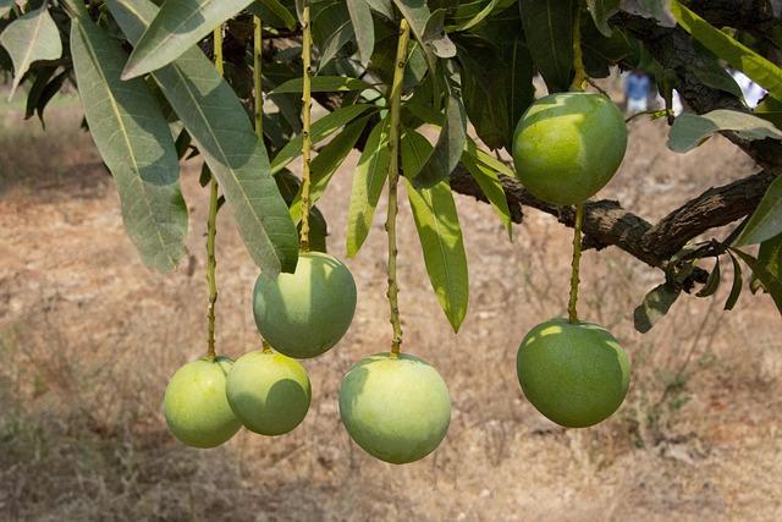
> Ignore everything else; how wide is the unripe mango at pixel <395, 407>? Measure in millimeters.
Roughly 88 mm.
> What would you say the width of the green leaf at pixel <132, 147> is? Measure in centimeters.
Something like 5.1 cm.
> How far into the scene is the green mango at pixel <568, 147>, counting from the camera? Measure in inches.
Depth: 42.2 in.
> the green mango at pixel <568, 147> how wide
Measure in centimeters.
roughly 8.3 cm
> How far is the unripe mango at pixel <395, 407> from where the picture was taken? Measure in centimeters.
Maybe 107.2 cm.
